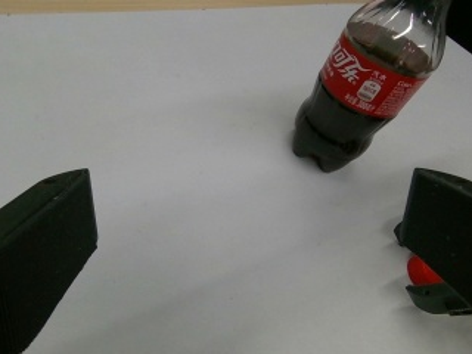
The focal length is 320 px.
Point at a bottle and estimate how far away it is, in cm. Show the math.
Position in the image: (387, 53)
Endpoints: (330, 55), (409, 98)
Span in the image = sqrt((409 - 330)^2 + (98 - 55)^2) = 90 px
Physical span: about 5.7 cm
Depth = focal length * physical span / span in the image = 320 * 5.7 / 90 = 20.3 cm
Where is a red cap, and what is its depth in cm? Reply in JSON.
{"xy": [424, 276], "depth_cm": 21.3}
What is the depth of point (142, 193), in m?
0.212
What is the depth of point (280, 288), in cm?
19.7
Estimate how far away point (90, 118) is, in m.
0.239
